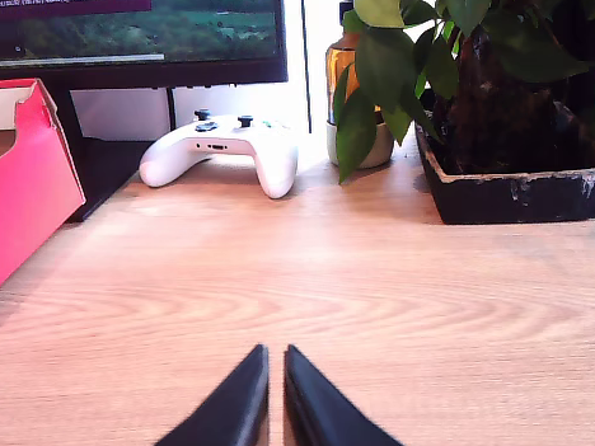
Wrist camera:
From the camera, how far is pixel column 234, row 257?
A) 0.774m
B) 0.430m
B)
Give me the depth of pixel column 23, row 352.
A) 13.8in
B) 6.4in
A)
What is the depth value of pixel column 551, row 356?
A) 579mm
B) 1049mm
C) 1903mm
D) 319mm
D)
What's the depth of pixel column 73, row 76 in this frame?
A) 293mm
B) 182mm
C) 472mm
C)
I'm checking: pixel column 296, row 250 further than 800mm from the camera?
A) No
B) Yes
A)
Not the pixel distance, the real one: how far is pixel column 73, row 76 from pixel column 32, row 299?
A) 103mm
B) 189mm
B)
